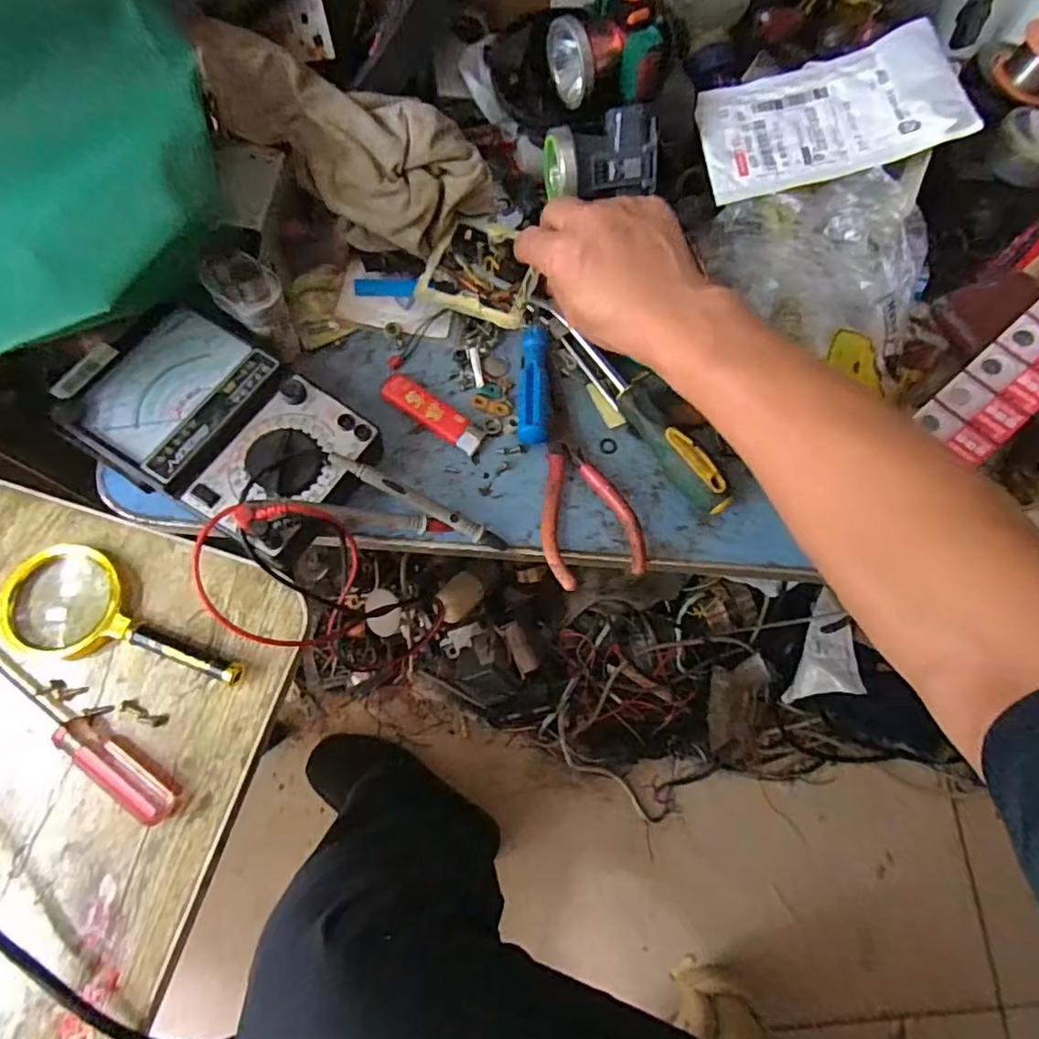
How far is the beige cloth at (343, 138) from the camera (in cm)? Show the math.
Edge pixels: (199, 16), (440, 238)
Actual size ~ 23.3 cm
Size in pixels = sqrt((440 - 199)**2 + (238 - 16)**2) = 328 px
Focal length ~ 600 px
Distance from the camera = focal length * actual size / size in pixels = 600 * 23.3 / 328 = 42.6 cm
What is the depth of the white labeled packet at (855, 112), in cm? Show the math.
Edge pixels: (704, 162), (958, 75)
Actual size ~ 19.1 cm
Size in pixels = sqrt((958 - 704)**2 + (162 - 75)**2) = 268 px
Distance from the camera = focal length * actual size / size in pixels = 600 * 19.1 / 268 = 42.8 cm
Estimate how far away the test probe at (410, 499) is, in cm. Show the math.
Edge pixels: (327, 454), (506, 549)
Actual size ~ 13.3 cm
Size in pixels = sqrt((506 - 327)**2 + (549 - 454)**2) = 203 px
Distance from the camera = focal length * actual size / size in pixels = 600 * 13.3 / 203 = 39.3 cm
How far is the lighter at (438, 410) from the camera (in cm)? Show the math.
Edge pixels: (385, 380), (480, 447)
Actual size ~ 8.4 cm
Size in pixels = sqrt((480 - 385)**2 + (447 - 380)**2) = 116 px
Distance from the camera = focal length * actual size / size in pixels = 600 * 8.4 / 116 = 43.4 cm
